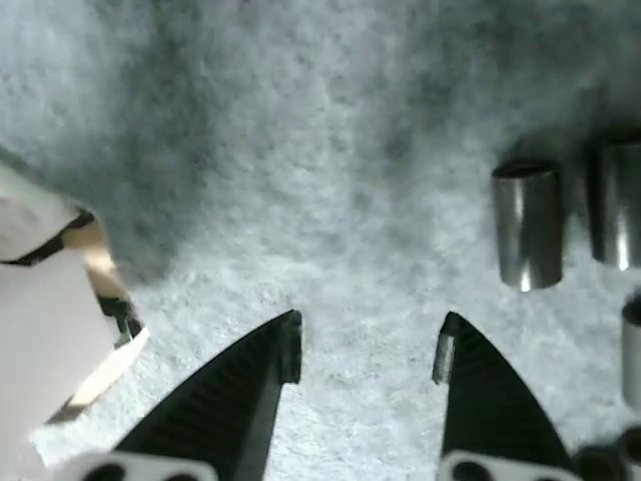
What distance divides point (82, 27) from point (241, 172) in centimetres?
6.3

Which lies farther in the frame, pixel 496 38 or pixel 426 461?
pixel 426 461

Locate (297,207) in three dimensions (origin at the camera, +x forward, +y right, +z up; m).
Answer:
(0.152, -0.012, 0.011)

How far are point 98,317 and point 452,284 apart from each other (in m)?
0.13

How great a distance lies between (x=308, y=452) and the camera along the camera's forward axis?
0.20m

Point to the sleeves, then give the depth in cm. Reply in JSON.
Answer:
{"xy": [527, 225], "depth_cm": 12.9}

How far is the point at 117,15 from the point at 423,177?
0.10m

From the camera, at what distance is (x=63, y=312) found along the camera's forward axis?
0.520 ft

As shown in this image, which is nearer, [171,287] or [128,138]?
[128,138]

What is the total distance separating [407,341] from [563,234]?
0.07m

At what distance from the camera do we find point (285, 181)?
5.86 inches

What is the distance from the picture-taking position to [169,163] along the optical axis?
152 millimetres

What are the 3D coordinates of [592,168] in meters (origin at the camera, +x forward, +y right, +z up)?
(0.129, 0.074, 0.020)

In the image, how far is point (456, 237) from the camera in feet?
0.49

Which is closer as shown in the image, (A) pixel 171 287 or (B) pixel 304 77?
(B) pixel 304 77

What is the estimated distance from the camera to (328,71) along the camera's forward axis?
0.435 ft

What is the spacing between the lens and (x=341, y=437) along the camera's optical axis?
0.641 feet

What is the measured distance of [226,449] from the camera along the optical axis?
8.2cm
